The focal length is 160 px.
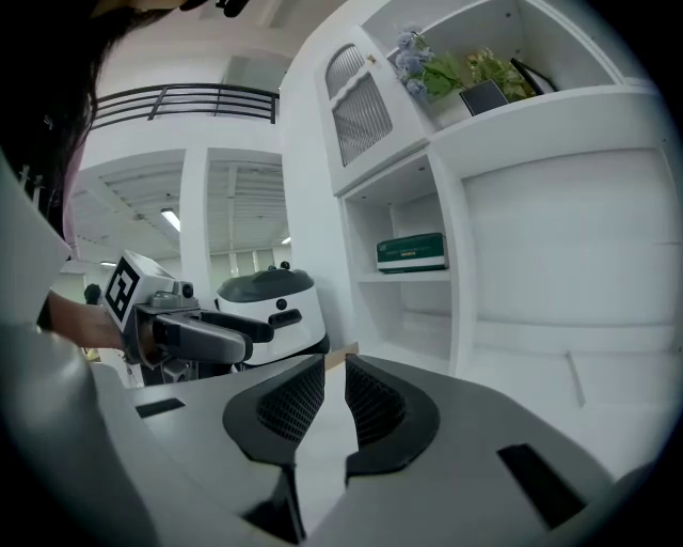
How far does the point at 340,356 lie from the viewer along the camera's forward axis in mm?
643

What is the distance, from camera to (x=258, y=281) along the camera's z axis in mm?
700

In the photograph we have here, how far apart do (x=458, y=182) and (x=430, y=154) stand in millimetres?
172

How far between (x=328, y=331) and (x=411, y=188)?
3.519ft

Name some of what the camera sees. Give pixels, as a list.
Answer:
- plant [449,68]
- thin slit [334,402]

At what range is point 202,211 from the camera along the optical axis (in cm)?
107.1

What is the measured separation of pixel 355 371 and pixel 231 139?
2.139 meters

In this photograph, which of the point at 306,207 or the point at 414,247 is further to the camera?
the point at 306,207

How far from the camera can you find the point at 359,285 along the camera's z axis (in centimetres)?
47.6

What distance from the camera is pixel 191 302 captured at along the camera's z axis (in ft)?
0.543

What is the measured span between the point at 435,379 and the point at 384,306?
493 mm

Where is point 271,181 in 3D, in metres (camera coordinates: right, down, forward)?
(-1.147, -1.535, 2.355)

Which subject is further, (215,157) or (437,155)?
(215,157)

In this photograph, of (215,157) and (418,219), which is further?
(215,157)

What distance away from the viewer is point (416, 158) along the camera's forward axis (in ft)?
0.879

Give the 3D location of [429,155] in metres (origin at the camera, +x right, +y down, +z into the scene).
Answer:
(0.169, -0.225, 0.245)

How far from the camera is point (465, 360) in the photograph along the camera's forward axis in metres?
0.309

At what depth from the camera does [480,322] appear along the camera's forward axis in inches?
15.32
